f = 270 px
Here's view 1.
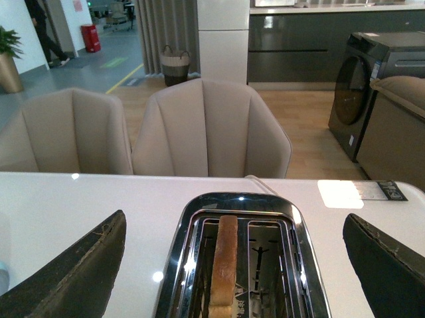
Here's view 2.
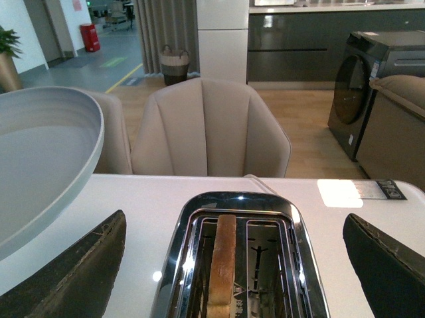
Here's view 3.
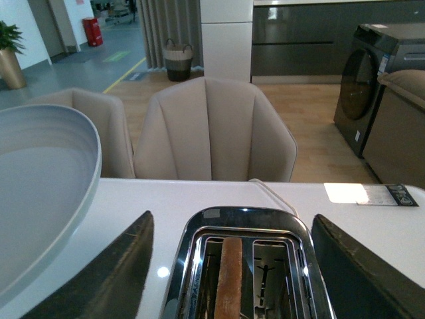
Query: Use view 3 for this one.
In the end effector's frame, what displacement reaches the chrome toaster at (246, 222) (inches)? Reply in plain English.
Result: 1.2 inches to the right, 5.7 inches down and 6.2 inches forward from the fingertips.
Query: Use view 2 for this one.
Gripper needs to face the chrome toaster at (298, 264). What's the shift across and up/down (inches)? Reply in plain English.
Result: 3.0 inches to the right and 5.7 inches down.
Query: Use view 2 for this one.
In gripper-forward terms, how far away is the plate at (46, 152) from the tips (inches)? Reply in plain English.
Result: 5.6 inches along the approach axis.
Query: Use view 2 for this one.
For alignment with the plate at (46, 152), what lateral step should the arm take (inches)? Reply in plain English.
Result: For the plate at (46, 152): 6.5 inches to the left.
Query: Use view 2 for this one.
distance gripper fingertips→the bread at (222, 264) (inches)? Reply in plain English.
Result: It's 4.8 inches.
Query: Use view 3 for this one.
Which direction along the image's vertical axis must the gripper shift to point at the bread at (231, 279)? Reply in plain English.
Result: The gripper should go down.
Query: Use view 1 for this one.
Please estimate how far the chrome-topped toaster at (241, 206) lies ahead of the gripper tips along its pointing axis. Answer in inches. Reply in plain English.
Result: 7.0 inches ahead.
